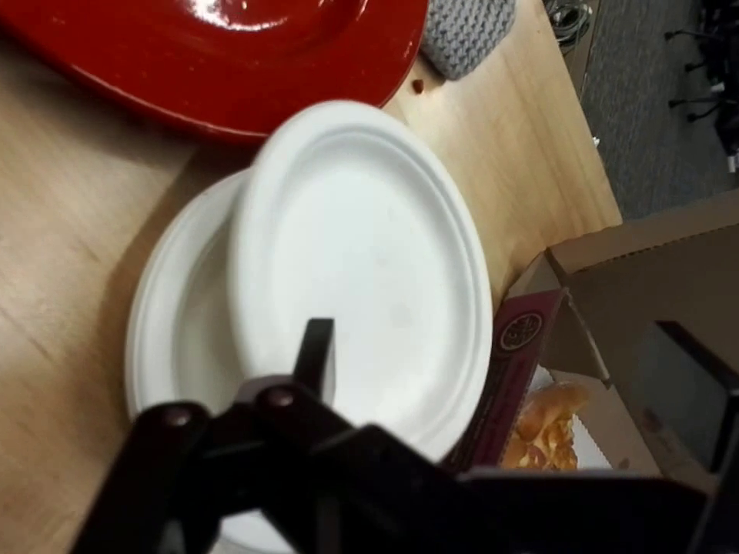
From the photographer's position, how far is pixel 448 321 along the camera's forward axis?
29.9 cm

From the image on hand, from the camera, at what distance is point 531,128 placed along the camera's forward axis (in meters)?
0.427

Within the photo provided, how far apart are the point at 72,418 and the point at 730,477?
7.17 inches

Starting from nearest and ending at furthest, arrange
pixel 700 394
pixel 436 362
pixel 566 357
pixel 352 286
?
pixel 700 394 → pixel 352 286 → pixel 436 362 → pixel 566 357

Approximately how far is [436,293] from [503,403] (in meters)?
0.073

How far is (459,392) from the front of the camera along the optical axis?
28.5 centimetres

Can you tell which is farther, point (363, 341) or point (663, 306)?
point (663, 306)

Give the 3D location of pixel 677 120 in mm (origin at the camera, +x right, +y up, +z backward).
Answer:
(1901, 969, -3435)

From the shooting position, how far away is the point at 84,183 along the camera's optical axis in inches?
7.63

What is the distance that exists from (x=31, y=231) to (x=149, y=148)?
2.02 inches

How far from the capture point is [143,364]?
190mm

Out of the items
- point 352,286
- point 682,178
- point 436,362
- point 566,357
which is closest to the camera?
point 352,286

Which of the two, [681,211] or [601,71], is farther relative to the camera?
[601,71]

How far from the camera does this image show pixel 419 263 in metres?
0.286

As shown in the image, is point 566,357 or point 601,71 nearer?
point 566,357

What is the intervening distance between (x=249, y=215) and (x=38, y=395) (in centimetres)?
8.6

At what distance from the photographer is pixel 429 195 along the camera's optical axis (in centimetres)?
27.6

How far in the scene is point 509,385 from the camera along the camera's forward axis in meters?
0.315

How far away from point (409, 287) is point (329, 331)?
0.140 metres

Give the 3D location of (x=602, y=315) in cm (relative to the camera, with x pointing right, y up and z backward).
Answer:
(14.1, -2.3, -33.7)

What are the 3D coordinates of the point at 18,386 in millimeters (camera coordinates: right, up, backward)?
(-107, -33, -176)

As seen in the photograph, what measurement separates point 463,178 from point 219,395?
0.215 metres

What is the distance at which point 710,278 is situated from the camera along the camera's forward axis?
0.298m
